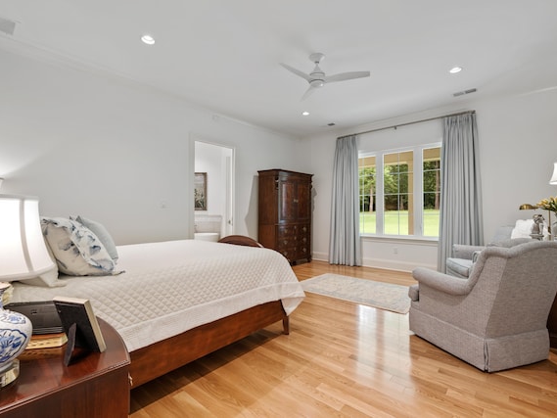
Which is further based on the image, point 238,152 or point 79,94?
point 238,152

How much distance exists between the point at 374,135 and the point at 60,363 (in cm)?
551

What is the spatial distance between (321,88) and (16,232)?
3.74m

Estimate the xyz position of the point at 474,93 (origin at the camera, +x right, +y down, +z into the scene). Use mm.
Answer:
(2735, -1612, 4006)

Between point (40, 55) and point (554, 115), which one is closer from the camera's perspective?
point (40, 55)

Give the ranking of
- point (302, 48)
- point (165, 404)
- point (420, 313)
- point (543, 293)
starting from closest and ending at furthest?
point (165, 404) → point (543, 293) → point (420, 313) → point (302, 48)

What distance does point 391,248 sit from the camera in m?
5.19

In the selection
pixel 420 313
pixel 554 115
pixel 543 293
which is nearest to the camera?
pixel 543 293

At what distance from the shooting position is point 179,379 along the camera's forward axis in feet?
6.20

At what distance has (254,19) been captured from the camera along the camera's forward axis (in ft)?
8.06

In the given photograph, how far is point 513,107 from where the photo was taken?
4.05 metres

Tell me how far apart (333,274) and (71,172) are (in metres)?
3.85

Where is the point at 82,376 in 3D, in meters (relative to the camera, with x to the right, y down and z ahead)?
(-0.51, 0.43, 0.75)

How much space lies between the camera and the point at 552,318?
89.6 inches

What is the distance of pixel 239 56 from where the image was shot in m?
3.03

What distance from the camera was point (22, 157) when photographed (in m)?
2.86

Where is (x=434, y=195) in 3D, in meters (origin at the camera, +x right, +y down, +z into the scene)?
(2.61, -0.23, 4.81)

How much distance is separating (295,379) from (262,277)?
2.53 feet

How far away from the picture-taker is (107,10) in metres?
2.35

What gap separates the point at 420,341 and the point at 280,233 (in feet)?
10.4

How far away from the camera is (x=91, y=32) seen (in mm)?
2636

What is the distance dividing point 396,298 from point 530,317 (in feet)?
5.23

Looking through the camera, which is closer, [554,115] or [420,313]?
[420,313]
